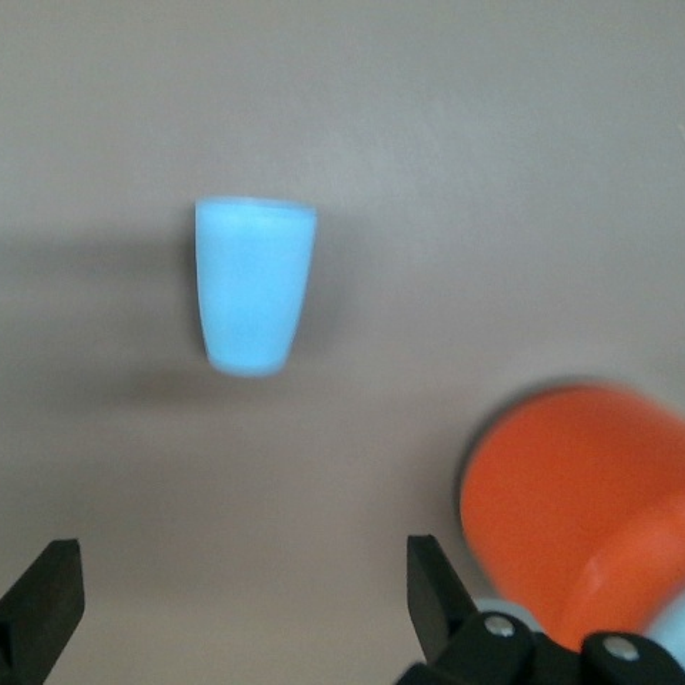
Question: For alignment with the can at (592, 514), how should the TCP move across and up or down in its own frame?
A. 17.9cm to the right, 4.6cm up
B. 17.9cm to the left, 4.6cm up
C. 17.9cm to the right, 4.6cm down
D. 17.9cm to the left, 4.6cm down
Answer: C

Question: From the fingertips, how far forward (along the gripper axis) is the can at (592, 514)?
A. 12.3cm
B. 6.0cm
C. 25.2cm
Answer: A

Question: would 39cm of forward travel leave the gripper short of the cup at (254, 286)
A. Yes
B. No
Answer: B

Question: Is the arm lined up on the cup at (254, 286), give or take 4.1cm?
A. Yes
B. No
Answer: B

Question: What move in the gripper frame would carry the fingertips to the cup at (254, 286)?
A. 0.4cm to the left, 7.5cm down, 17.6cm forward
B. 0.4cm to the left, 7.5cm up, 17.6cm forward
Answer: B

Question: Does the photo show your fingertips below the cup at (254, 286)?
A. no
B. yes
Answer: B

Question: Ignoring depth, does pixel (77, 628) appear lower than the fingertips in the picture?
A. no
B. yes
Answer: B

